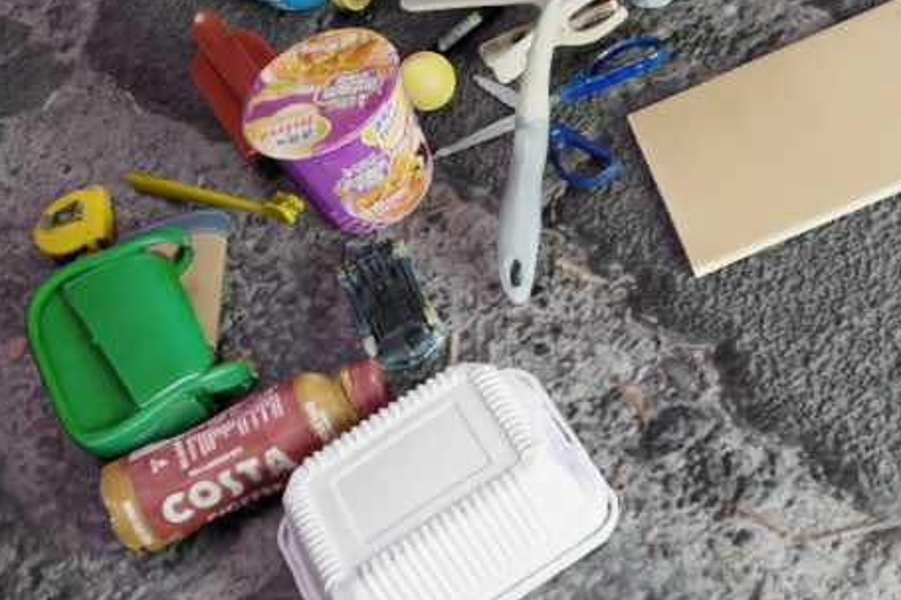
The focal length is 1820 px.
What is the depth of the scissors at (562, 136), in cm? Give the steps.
Edges: (440, 157), (640, 36)
Actual size across the view ≈ 15.3 cm
Apparent size = √((640 − 440)² + (157 − 36)²) = 234 px
Distance from the camera = focal length × actual size ÷ apparent size = 1820 × 15.3 ÷ 234 = 119.0 cm
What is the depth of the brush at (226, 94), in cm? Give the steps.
Edges: (257, 34), (241, 158)
Actual size across the view ≈ 8.9 cm
Apparent size = √((257 − 241)² + (158 − 34)²) = 125 px
Distance from the camera = focal length × actual size ÷ apparent size = 1820 × 8.9 ÷ 125 = 129.6 cm
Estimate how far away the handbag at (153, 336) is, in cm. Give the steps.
Edges: (27, 345), (223, 270)
Actual size across the view ≈ 12.9 cm
Apparent size = √((223 − 27)² + (345 − 270)²) = 210 px
Distance from the camera = focal length × actual size ÷ apparent size = 1820 × 12.9 ÷ 210 = 111.8 cm
